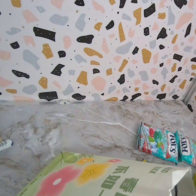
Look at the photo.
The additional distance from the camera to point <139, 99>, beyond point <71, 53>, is 0.19 meters.
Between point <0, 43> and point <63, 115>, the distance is 0.23 meters.
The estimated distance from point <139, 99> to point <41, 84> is 0.40 meters.
